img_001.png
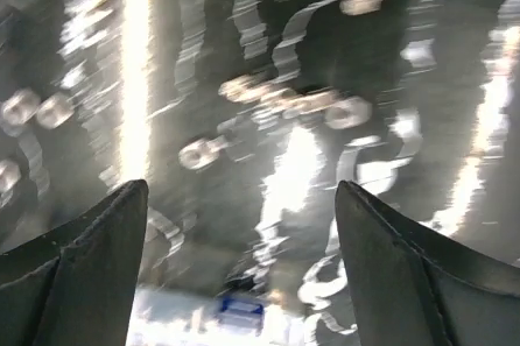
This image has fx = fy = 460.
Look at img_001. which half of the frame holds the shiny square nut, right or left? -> left
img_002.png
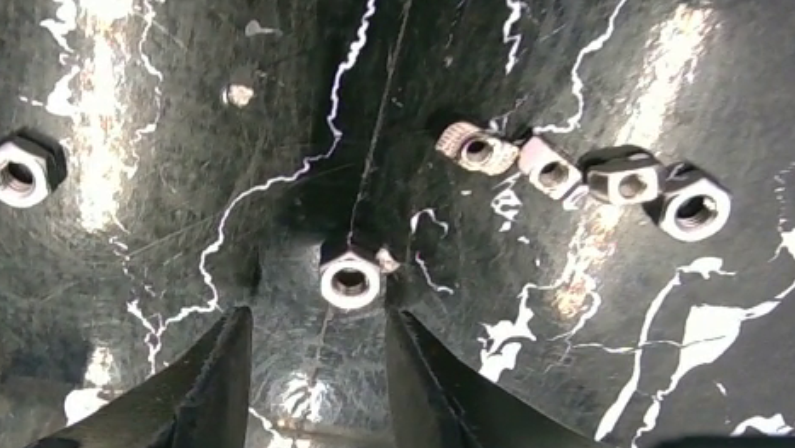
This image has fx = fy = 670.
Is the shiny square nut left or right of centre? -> right
